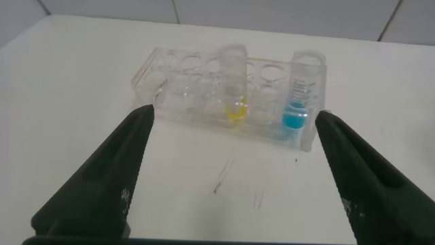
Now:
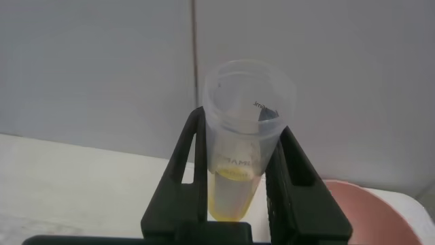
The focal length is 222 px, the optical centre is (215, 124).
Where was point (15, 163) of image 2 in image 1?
[191, 43]
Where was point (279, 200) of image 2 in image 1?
on the gripper
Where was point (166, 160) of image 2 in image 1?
[341, 41]
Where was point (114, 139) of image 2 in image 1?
[290, 16]
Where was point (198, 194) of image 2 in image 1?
on the gripper
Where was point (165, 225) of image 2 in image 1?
on the gripper
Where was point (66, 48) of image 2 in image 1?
out of view
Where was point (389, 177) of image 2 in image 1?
out of view
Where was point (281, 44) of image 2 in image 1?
out of view
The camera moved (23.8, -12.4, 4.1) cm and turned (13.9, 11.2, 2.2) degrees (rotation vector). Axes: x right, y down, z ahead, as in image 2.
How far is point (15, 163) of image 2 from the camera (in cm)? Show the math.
In image 1: (191, 43)
Lens distortion: small
Without the rotation = (191, 43) rotated by (-13.9, -11.2, -2.2) degrees = (146, 100)
Disparity in x = 146 - 15 = 131 px
Pixels from centre = 146 - 215 = -69 px
Depth = (focal length × move right - pixels from centre × move ahead) / disparity = (222 × 23.8 - (-69) × 4.1) / 131 = (5283.6 - (-282.9)) / 131 = 5566.5 / 131 = 42.5 cm
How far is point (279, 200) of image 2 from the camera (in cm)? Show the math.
In image 1: it moves with the camera, so can't triangulate
Estimated depth ≈ 8.0 cm
